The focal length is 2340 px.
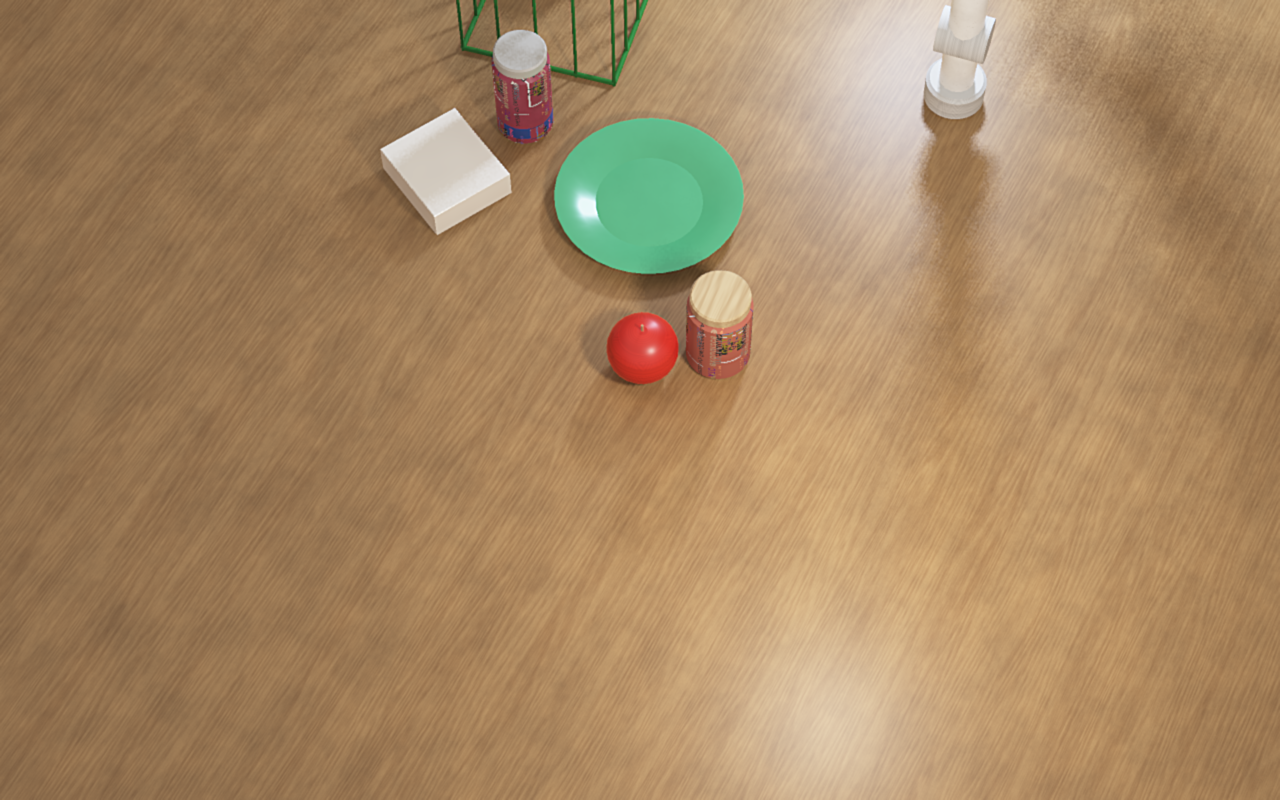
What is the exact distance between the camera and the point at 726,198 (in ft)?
8.470

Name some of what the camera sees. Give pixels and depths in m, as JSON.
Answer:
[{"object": "jar", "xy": [522, 86], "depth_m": 2.540}]

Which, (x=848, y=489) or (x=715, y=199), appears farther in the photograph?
(x=715, y=199)

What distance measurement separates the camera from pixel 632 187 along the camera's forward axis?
2.601m

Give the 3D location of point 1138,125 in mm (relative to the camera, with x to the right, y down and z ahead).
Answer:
(564, -310, 2645)

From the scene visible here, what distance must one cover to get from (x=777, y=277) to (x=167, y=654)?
2.501ft

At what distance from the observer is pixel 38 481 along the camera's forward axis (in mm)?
2423

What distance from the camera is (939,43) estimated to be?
255.8cm

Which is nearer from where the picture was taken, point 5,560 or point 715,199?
point 5,560

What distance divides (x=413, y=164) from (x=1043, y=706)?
90.1 cm

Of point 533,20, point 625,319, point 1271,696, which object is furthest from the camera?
point 533,20

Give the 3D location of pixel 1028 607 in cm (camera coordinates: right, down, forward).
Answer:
(39.0, 20.8, 234.5)

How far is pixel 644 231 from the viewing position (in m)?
2.571

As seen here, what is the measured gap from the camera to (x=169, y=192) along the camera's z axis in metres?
2.606

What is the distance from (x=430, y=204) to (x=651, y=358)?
0.321 meters

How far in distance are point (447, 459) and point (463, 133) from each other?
395mm

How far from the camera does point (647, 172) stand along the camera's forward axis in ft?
8.567

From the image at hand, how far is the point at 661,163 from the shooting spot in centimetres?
261.7
